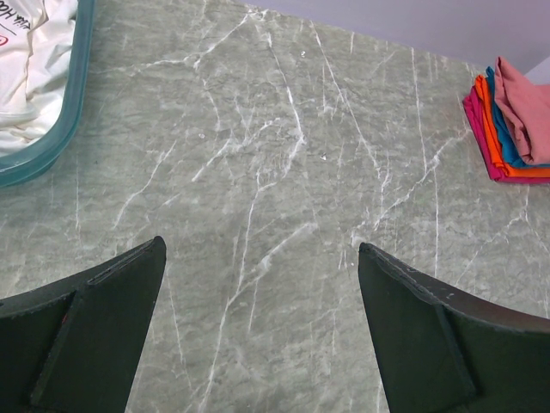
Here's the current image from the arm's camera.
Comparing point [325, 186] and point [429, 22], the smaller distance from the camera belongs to point [325, 186].
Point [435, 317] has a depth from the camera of 8.0 centimetres.
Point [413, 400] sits 9.1 centimetres from the camera.
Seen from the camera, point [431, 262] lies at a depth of 49.3 centimetres.
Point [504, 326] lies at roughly 6.1 centimetres from the camera.
